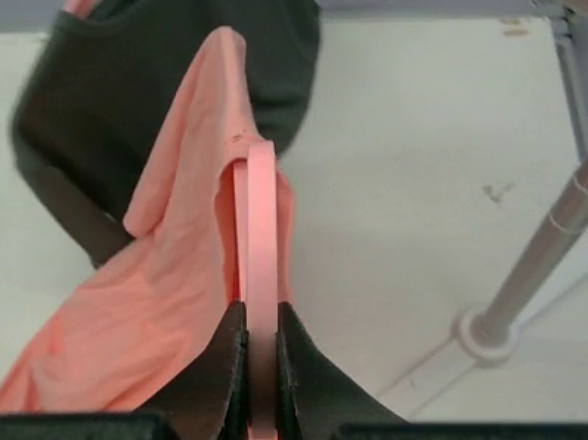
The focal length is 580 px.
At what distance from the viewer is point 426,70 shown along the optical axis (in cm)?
73.3

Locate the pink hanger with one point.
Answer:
(259, 222)

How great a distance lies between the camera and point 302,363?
0.342ft

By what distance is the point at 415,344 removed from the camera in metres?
0.58

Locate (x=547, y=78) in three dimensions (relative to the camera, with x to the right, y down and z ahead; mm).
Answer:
(307, -171, 719)

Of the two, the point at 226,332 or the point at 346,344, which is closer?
the point at 226,332

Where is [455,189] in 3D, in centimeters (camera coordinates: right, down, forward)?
(18.0, -3.3, 65.6)

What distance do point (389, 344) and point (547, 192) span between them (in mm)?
249

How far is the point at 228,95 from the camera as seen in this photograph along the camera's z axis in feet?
0.97

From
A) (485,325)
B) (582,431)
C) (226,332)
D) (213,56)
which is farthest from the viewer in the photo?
(485,325)

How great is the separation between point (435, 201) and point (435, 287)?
10.1 centimetres

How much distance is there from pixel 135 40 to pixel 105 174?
0.491 feet

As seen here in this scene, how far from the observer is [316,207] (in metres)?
0.65

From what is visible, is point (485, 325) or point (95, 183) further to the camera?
point (95, 183)

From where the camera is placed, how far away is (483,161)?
670mm

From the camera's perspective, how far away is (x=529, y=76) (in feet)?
2.37

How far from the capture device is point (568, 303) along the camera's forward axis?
58.8 cm

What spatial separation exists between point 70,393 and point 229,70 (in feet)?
1.13
